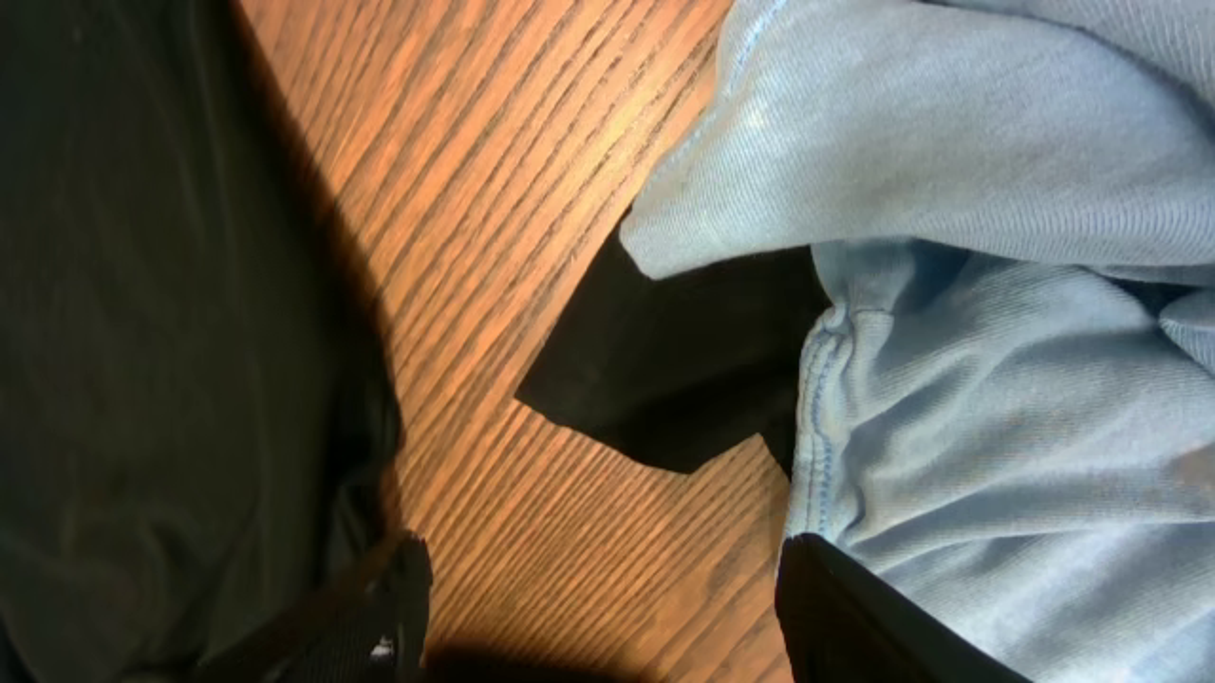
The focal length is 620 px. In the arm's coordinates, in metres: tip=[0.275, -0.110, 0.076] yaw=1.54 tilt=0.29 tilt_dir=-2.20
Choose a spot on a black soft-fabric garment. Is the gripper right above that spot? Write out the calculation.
Black soft-fabric garment: at (665, 369)
Where the gripper would land: (667, 402)
Error right in the picture ≈ -0.001 m
Error up in the picture ≈ 0.008 m
Picture right, in the arm's axes = (cos(yaw), sin(yaw)) = (cos(1.54), sin(1.54)) = (0.031, 1.000)
Picture up, in the arm's axes = (-sin(yaw), cos(yaw)) = (-1.000, 0.031)
Move = error right × picture right + error up × picture up = -0.001 × (0.031, 1.000) + 0.008 × (-1.000, 0.031) = (-0.008, -0.001) m
Goal = tip + move = (0.275, -0.110) + (-0.008, -0.001) = (0.267, -0.111) m
Distance to move = √((-0.008)² + (-0.001)²) = 0.008 m
Lined up (within 0.02 m)? 0.008 < 0.02, so yes
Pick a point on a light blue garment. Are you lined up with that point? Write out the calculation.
Light blue garment: at (963, 145)
Where the gripper would land: (667, 402)
Error right in the picture ≈ 0.049 m
Error up in the picture ≈ 0.063 m
Picture right, in the arm's axes = (cos(yaw), sin(yaw)) = (cos(1.54), sin(1.54)) = (0.031, 1.000)
Picture up, in the arm's axes = (-sin(yaw), cos(yaw)) = (-1.000, 0.031)
Move = error right × picture right + error up × picture up = 0.049 × (0.031, 1.000) + 0.063 × (-1.000, 0.031) = (-0.061, 0.051) m
Goal = tip + move = (0.275, -0.110) + (-0.061, 0.051) = (0.214, -0.059) m
Distance to move = √((-0.061)² + 0.051²) = 0.080 m
Lined up (within 0.02 m)? 0.080 ≥ 0.02, so no
